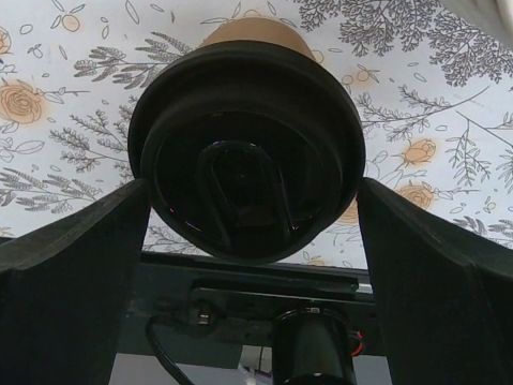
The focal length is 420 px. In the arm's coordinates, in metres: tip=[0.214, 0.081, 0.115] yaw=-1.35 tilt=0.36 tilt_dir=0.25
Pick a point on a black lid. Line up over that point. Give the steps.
Black lid: at (247, 147)
Going straight down, the gripper lands at: (252, 187)
Gap right in the image ≈ -0.002 m
Gap up in the image ≈ 0.020 m
Image right, in the arm's axes = (cos(yaw), sin(yaw)) = (cos(-1.35), sin(-1.35)) = (0.219, -0.976)
Image up, in the arm's axes = (-sin(yaw), cos(yaw)) = (0.976, 0.219)
Move = gap right × image right + gap up × image up = -0.002 × (0.219, -0.976) + 0.020 × (0.976, 0.219) = (0.019, 0.006) m
Target = tip + move = (0.214, 0.081) + (0.019, 0.006) = (0.233, 0.087) m
Length of the move = √(0.019² + 0.006²) = 0.01992 m
Lined up already (within 0.02 m)? 0.01992 < 0.02, so yes
